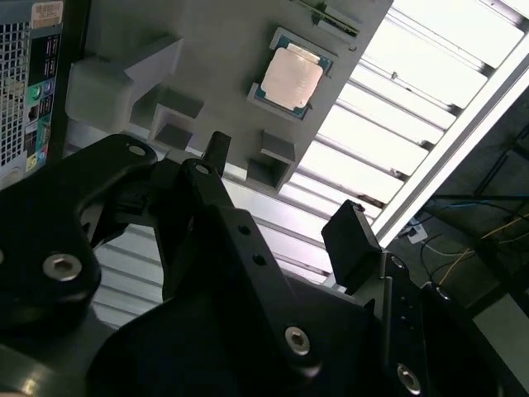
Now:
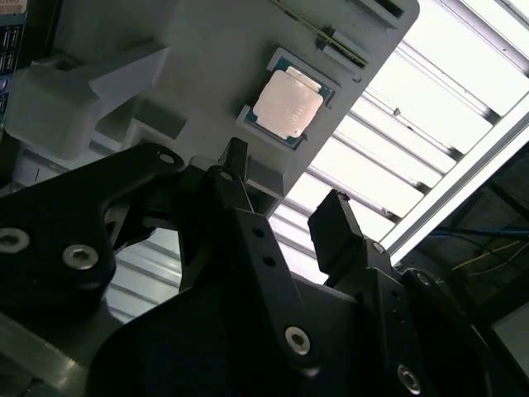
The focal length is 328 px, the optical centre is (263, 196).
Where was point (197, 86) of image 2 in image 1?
[210, 70]
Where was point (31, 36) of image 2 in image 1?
[68, 43]
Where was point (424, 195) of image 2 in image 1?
[428, 152]
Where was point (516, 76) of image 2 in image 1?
[506, 28]
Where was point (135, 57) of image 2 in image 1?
[155, 49]
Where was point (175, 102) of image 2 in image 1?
[192, 87]
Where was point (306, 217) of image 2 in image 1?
[319, 183]
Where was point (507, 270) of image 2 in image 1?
out of view
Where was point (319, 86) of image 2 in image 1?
[318, 58]
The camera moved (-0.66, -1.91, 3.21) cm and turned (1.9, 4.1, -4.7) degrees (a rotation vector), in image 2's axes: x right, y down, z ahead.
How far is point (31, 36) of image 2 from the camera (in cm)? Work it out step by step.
Same point in image 1: (68, 43)
Lens distortion: small
Corrected for the turn = (68, 43) rotated by (-1.9, -4.1, 4.7) degrees = (52, 33)
Parallax in x = 52 - 31 = 21 px
Pixels from centre = 52 - 263 = -211 px
Depth = (focal length · move right - pixels from centre · move ahead) / parallax = (328 · (-0.66) - (-211) · 3.21) / 21 = (-216.48 - (-677.31)) / 21 = 460.83 / 21 = 21.9 cm
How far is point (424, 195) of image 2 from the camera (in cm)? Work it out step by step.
Same point in image 1: (428, 152)
Lens distortion: small
Corrected for the turn = (428, 152) rotated by (-1.9, -4.1, 4.7) degrees = (402, 176)
Parallax in x = 402 - 424 = -22 px
Pixels from centre = 402 - 263 = 139 px
Depth = (focal length · move right - pixels from centre · move ahead) / parallax = (328 · (-0.66) - 139 · 3.21) / (-22) = (-216.48 - 446.19) / (-22) = -662.67 / (-22) = 30.1 cm
